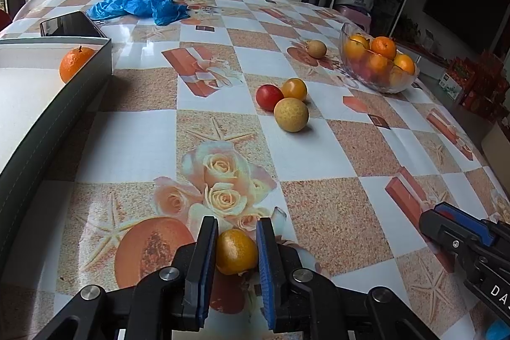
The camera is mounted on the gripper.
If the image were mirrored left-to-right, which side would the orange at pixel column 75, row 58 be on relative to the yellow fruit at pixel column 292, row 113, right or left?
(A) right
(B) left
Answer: A
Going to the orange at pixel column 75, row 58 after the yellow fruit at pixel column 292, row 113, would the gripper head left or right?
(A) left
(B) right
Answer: A
